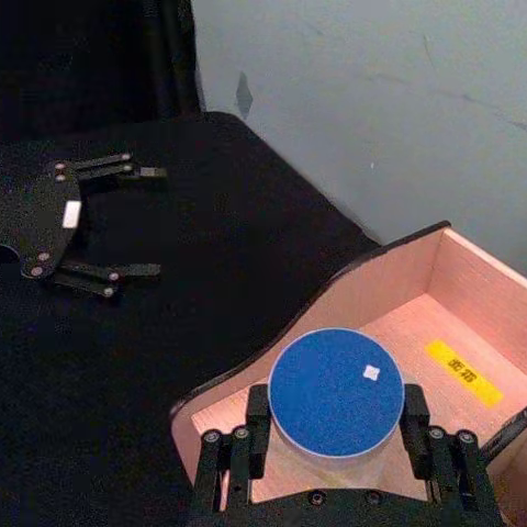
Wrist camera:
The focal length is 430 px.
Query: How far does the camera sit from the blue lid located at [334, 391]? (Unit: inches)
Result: Somewhere near 5.9 in.
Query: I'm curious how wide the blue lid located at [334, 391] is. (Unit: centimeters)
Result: 4.7 cm, roughly.
